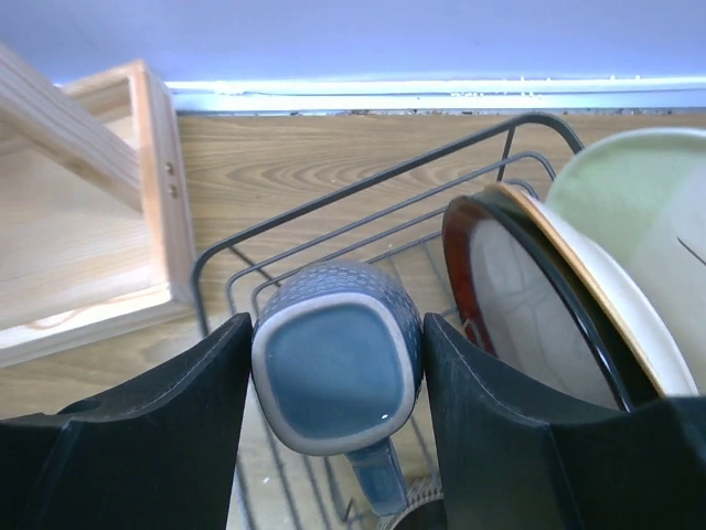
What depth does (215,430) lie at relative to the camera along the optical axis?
10.0 centimetres

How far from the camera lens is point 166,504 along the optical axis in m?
0.075

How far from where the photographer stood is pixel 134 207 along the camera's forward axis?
0.368 m

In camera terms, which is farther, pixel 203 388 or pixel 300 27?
pixel 300 27

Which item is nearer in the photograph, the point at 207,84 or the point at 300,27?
the point at 300,27

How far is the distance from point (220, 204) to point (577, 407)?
1.254 feet

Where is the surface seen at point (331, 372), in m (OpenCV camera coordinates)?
(-0.007, 0.030, 0.122)

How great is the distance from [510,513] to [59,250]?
467mm

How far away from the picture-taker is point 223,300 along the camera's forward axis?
0.383 meters

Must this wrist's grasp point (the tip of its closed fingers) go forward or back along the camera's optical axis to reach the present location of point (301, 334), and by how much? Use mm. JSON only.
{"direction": "back", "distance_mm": 27}

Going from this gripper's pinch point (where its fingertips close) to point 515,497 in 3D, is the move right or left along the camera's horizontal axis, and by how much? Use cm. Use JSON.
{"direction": "right", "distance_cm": 3.0}

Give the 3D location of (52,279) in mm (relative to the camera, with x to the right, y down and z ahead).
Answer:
(-287, 12, 405)

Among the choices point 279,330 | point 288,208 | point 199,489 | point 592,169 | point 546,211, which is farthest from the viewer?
point 288,208

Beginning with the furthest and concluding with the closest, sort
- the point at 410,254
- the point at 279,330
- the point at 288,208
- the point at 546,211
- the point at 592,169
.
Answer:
the point at 288,208 > the point at 410,254 > the point at 592,169 > the point at 546,211 > the point at 279,330

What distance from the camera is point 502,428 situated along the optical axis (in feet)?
0.207

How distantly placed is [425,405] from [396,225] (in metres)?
0.151

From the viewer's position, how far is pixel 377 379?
122 millimetres

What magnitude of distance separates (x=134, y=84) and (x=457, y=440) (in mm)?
425

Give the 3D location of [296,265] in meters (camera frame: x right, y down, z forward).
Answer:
(-0.052, -0.002, 0.380)

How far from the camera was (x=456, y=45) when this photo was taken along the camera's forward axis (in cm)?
38.1

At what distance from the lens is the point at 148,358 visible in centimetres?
37.8

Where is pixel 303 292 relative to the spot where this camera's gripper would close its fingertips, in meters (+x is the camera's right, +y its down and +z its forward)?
(-0.009, -0.012, -0.020)

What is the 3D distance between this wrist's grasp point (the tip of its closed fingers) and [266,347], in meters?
0.034

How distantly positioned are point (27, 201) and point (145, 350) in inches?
8.19

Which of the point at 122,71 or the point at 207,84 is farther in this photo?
the point at 207,84

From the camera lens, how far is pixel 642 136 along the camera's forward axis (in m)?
0.193

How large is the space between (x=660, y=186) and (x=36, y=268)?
0.496 metres
